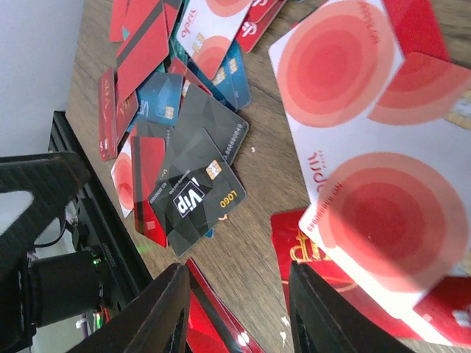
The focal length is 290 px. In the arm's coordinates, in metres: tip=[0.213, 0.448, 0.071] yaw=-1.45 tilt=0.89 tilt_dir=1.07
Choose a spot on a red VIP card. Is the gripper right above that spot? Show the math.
Red VIP card: at (293, 246)
Where the gripper would land: (320, 254)
Offset right in the picture ≈ -0.015 m
Offset up in the picture ≈ 0.002 m
Picture right, in the arm's axes = (cos(yaw), sin(yaw)) = (cos(-1.45), sin(-1.45)) = (0.121, -0.993)
Picture up, in the arm's axes = (-sin(yaw), cos(yaw)) = (0.993, 0.121)
Move = offset right × picture right + offset up × picture up = -0.015 × (0.121, -0.993) + 0.002 × (0.993, 0.121) = (0.000, 0.015) m
Goal = tip + move = (0.213, 0.448) + (0.000, 0.015) = (0.213, 0.463) m
Length of the move = √(0.000² + 0.015²) = 0.015 m
Lined up (within 0.02 m)? 0.015 < 0.02, so yes
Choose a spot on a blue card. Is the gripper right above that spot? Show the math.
Blue card: at (234, 54)
Where the gripper would land: (320, 254)
Offset right in the picture ≈ -0.051 m
Offset up in the picture ≈ 0.109 m
Picture right, in the arm's axes = (cos(yaw), sin(yaw)) = (cos(-1.45), sin(-1.45)) = (0.121, -0.993)
Picture up, in the arm's axes = (-sin(yaw), cos(yaw)) = (0.993, 0.121)
Move = offset right × picture right + offset up × picture up = -0.051 × (0.121, -0.993) + 0.109 × (0.993, 0.121) = (0.102, 0.064) m
Goal = tip + move = (0.213, 0.448) + (0.102, 0.064) = (0.315, 0.512) m
Length of the move = √(0.102² + 0.064²) = 0.120 m
Lined up (within 0.02 m)? 0.120 ≥ 0.02, so no
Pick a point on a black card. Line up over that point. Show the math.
Black card: at (199, 190)
Where the gripper would land: (320, 254)
Offset right in the picture ≈ -0.085 m
Offset up in the picture ≈ 0.028 m
Picture right, in the arm's axes = (cos(yaw), sin(yaw)) = (cos(-1.45), sin(-1.45)) = (0.121, -0.993)
Picture up, in the arm's axes = (-sin(yaw), cos(yaw)) = (0.993, 0.121)
Move = offset right × picture right + offset up × picture up = -0.085 × (0.121, -0.993) + 0.028 × (0.993, 0.121) = (0.018, 0.088) m
Goal = tip + move = (0.213, 0.448) + (0.018, 0.088) = (0.231, 0.536) m
Length of the move = √(0.018² + 0.088²) = 0.090 m
Lined up before the move (within 0.02 m)? 0.090 ≥ 0.02, so no
